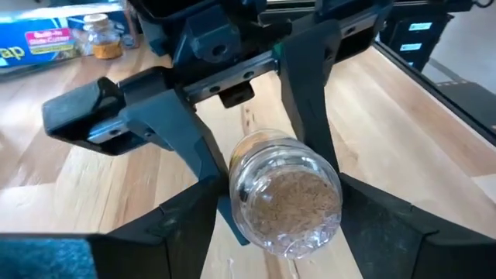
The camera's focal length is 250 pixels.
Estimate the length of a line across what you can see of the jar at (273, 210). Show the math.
Actual span ~ 4.1 cm
Opposite edges: (255, 244), (309, 148)
Span in pixels = sqrt((309 - 255)**2 + (244 - 148)**2) = 110 px
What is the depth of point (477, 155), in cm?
23.3
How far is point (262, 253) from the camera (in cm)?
17.2
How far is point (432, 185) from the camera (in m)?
0.210
